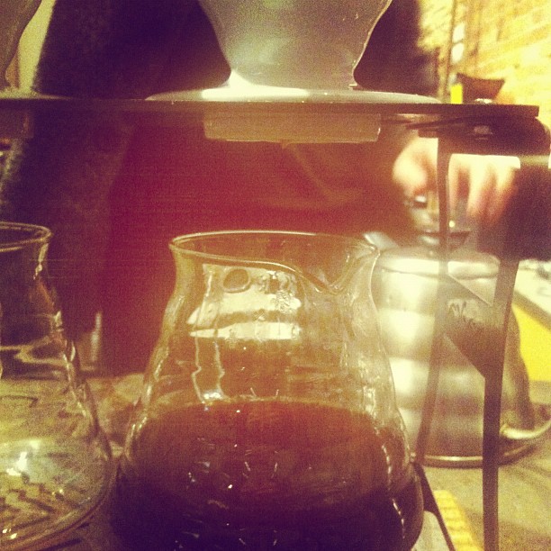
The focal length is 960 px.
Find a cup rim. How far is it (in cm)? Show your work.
Pixel: (227, 233)
Edges: (171, 240), (374, 246)
Size in pixels = √((374 - 171)² + (246 - 240)²) = 203 px
Physical size ≈ 8.5 cm
Distance from the camera = focal length × physical size / size in pixels = 960 × 8.5 / 203 = 40.2 cm
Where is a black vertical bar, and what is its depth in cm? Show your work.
Pixel: (439, 305)
Edges: (420, 462), (445, 140)
Size in pixels = √((445 - 420)² + (462 - 140)²) = 323 px
Physical size ≈ 19.4 cm
Distance from the camera = focal length × physical size / size in pixels = 960 × 19.4 / 323 = 57.7 cm
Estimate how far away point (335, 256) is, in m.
0.40
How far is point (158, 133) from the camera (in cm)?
71.2
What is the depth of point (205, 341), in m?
0.40
